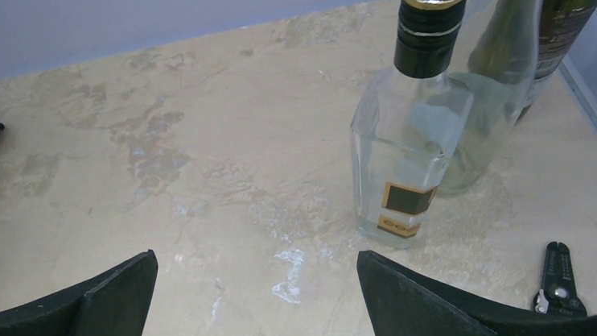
How deep is the dark bottle near (568, 18) relative to the fingertips, in the gripper's pointing direction?
A) 32.5 cm
B) 51.1 cm
C) 20.6 cm
C
Camera view: the black cap near (427, 34) left or right of the gripper?
A) left
B) right
B
Does the dark bottle near (568, 18) lie left or right of the jaws?
A) left
B) right
B
Along the tool's pointing axis, how far past the tip is the black cap near (427, 34)?
A) 29.8 cm
B) 8.1 cm
C) 15.5 cm
D) 4.2 cm
B
